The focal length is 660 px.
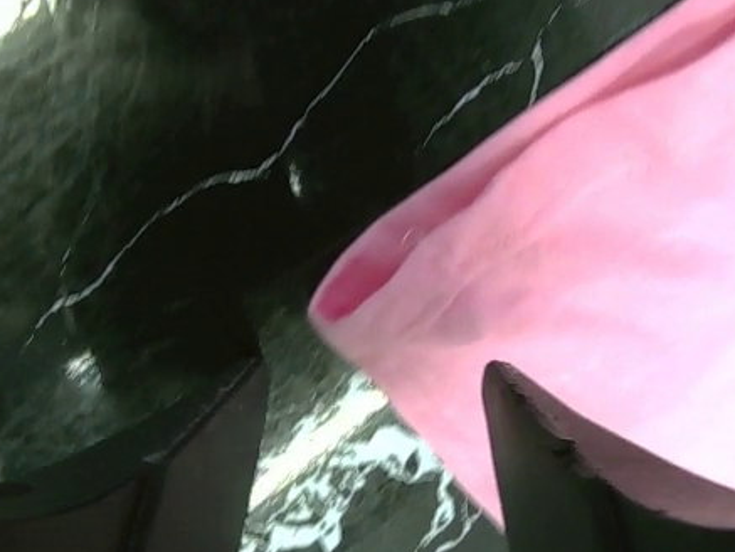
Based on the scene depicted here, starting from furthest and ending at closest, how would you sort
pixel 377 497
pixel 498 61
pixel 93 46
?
pixel 377 497, pixel 498 61, pixel 93 46

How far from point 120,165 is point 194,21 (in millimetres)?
31

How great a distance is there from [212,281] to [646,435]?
13.6 cm

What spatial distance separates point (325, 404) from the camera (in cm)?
15.9

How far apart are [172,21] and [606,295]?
0.397ft

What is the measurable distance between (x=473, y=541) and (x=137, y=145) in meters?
0.143

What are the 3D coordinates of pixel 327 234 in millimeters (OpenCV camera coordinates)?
(-9, -9, 144)

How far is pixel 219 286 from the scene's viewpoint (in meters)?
0.141

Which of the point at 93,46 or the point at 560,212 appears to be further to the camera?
the point at 560,212

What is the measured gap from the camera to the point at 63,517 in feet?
0.200

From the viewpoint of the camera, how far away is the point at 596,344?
0.574 feet

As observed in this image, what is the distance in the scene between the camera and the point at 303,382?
0.156 metres

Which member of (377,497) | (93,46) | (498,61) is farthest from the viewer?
(377,497)

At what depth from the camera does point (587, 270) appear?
16.5 cm

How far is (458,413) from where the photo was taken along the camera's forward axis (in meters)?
0.170

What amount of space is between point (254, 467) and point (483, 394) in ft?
0.189

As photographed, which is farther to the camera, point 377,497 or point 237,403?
point 377,497

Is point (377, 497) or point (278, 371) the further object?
point (377, 497)

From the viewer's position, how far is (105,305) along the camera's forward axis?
13.6 cm

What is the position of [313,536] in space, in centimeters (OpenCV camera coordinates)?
(-1.4, 7.0, 17.4)

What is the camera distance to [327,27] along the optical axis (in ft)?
0.421

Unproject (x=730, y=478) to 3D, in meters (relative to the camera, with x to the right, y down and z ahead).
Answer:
(0.121, 0.067, 0.212)
